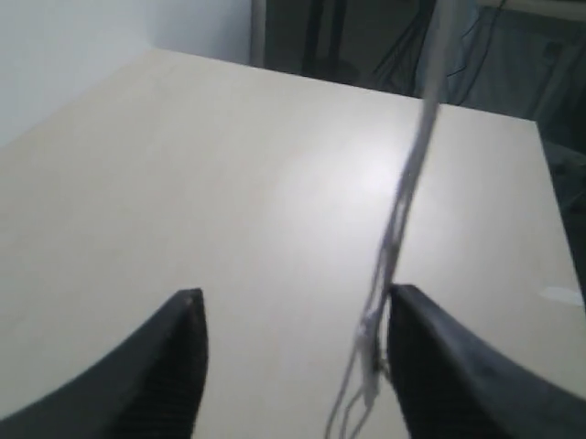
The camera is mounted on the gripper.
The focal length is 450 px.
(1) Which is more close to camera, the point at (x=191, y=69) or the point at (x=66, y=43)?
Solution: the point at (x=66, y=43)
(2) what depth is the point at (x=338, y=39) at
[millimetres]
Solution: approx. 2507 mm
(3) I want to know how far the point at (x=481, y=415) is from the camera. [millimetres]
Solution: approx. 65 mm
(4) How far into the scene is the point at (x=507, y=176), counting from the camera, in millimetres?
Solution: approx. 625 mm
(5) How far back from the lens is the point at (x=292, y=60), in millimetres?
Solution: approx. 2760 mm
